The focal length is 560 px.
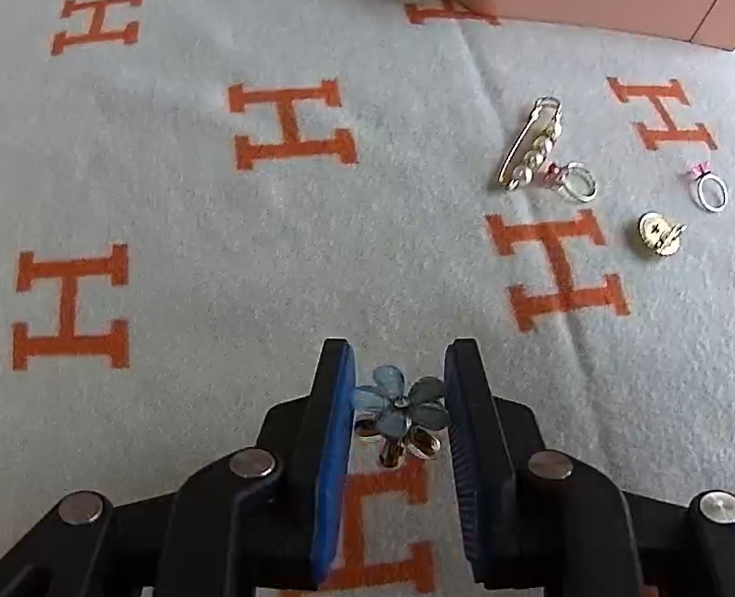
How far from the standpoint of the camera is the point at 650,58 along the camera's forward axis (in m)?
0.243

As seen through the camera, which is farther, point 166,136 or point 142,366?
point 166,136

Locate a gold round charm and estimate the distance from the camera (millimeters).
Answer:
(657, 231), 199 millimeters

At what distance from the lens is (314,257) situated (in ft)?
0.619

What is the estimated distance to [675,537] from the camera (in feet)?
0.218

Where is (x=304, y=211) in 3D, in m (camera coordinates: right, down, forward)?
(-0.022, -0.030, 0.195)

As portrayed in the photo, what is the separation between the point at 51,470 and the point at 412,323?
0.128 m

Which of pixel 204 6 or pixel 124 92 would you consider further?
pixel 204 6

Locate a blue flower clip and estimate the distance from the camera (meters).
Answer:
[398,408], 0.116 meters

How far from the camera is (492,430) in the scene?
0.297 feet

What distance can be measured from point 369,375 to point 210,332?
0.052 meters

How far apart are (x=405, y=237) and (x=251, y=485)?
5.12 inches

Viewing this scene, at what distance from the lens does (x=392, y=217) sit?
197 mm

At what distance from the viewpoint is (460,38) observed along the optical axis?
235mm

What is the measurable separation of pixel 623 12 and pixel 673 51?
3.8cm

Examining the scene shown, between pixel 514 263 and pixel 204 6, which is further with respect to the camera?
pixel 204 6

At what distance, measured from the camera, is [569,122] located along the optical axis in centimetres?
22.1

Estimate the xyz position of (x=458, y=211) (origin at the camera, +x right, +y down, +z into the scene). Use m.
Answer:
(0.033, -0.031, 0.199)

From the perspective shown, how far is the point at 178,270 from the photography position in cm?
18.3
